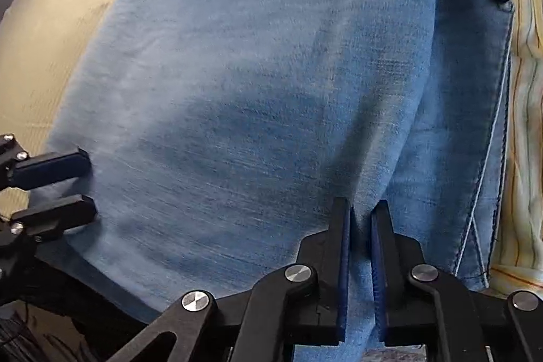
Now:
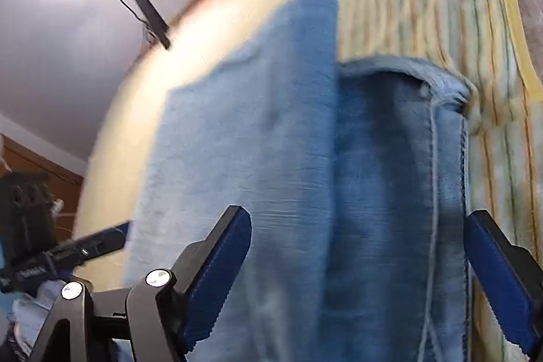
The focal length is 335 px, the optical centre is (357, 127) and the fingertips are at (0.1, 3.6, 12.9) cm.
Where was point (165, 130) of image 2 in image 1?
out of view
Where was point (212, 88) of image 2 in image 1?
out of view
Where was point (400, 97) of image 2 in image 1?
[479, 3]
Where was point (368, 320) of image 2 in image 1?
[415, 187]
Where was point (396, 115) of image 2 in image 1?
[470, 15]
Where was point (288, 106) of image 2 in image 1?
out of view
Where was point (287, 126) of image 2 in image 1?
out of view
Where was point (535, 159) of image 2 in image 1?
out of view
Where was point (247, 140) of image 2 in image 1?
out of view
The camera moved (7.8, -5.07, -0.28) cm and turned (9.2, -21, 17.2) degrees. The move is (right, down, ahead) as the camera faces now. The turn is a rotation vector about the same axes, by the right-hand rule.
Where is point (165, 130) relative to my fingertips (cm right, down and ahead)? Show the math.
Same point in image 1: out of view, so can't triangulate
Depth ≈ 26.5 cm
Right of the camera ≈ -17.3 cm
Down from the camera ≈ 0.3 cm
Offset = (right, down, depth) - fingertips = (-17.3, 0.3, 26.5) - (0.1, 3.6, 12.9) = (-17.4, -3.3, 13.6) cm
Between the fingers? no
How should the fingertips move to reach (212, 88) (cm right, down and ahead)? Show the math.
Same point in image 1: out of view, so can't triangulate
Depth ≈ 22.6 cm
Right of the camera ≈ -10.6 cm
Down from the camera ≈ -2.9 cm
Offset = (right, down, depth) - fingertips = (-10.6, -2.9, 22.6) - (0.1, 3.6, 12.9) = (-10.7, -6.5, 9.7) cm
Between the fingers? no
